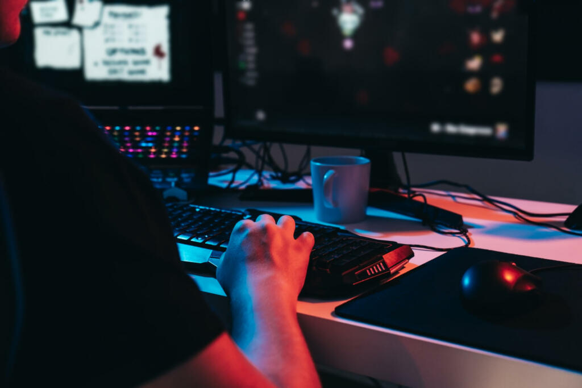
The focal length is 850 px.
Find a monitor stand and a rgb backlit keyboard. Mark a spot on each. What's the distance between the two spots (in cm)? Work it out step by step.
Monitor stand: pixel (378, 195), depth ≈ 145.4 cm
Rgb backlit keyboard: pixel (154, 140), depth ≈ 153.9 cm
Gap in the image plane ≈ 41.0 cm
Depth gap = 153.9 - 145.4 = 8.5 cm
Distance = √(gap in the image plane² + depth gap²) = √(41.0² + 8.5²) = 41.9 cm
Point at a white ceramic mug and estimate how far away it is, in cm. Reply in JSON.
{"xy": [340, 188], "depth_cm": 133.2}
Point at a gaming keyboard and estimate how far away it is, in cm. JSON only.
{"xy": [327, 253], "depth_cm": 111.6}
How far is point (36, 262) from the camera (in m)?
0.810
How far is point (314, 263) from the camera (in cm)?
109.4
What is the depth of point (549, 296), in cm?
103.9
